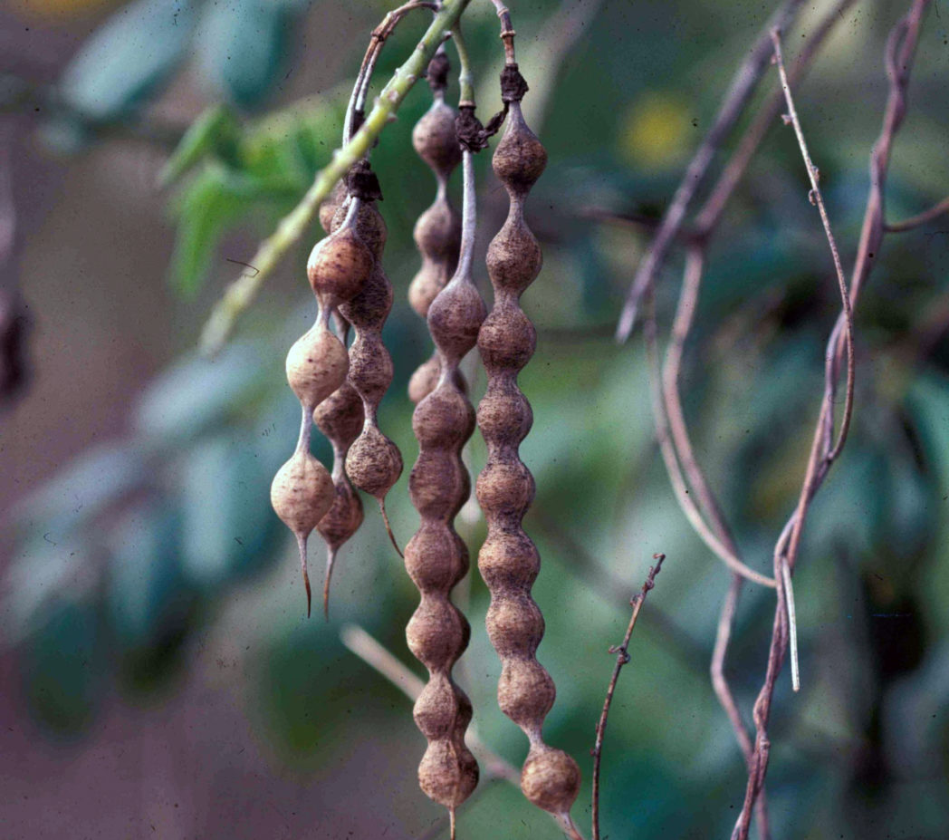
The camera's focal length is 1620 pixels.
[request] What's your best estimate of how long the small side twig at pixel (848, 333) is? Report lengths in centimetres. No need to be exact. Digits only.
[reply] 13
[request] will need to grip the necklace-shaped seed pod at pixel (515, 480), how wide is it
Report lengths in centimetres. No need to be exact. Digits only.
[reply] 1
[request] What's your best estimate of how long the necklace-shaped seed pod at pixel (515, 480) is? Report lengths in centimetres. No need to be exact. Digits only.
[reply] 14
[request] What depth does the camera see the small side twig at pixel (848, 333) at? Report lengths in centimetres. No need to be exact. Digits only.
[reply] 33
